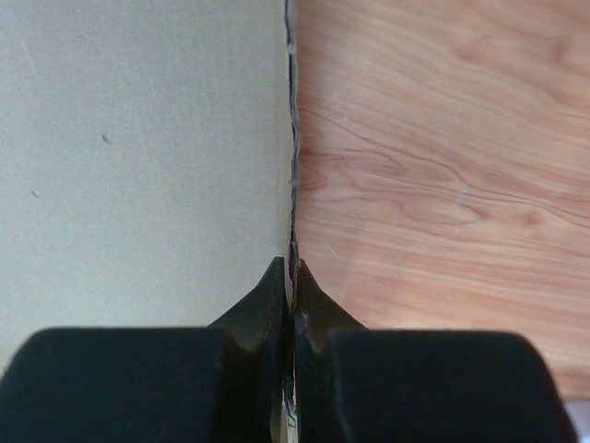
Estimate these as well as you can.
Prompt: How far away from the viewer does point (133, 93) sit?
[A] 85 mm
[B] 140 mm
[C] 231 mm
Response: B

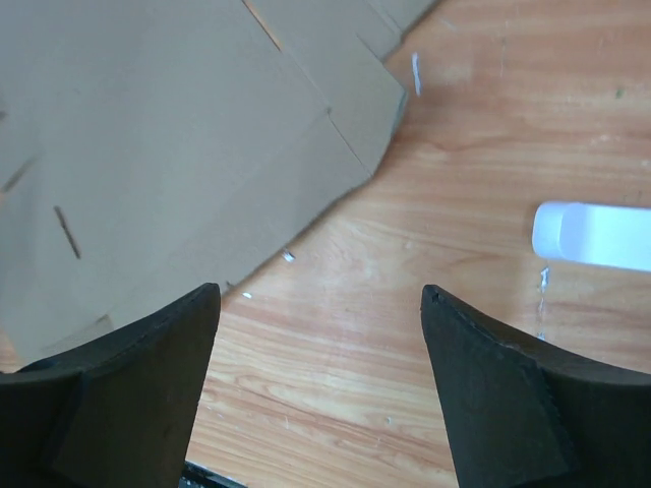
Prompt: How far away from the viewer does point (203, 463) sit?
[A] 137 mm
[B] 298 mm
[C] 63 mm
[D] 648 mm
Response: B

